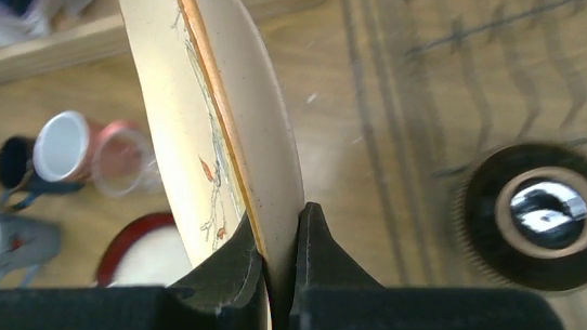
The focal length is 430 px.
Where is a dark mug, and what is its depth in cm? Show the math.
Pixel: (17, 175)
Edges: (23, 137), (41, 193)
Size in pixels = √((41 - 23)² + (193 - 137)²) = 59 px
Actual size ≈ 6.6 cm
Depth = focal length × actual size / size in pixels = 430 × 6.6 / 59 = 48.1 cm
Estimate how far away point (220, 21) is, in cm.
9.9
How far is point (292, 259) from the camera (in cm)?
9.4
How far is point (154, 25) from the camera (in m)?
0.211
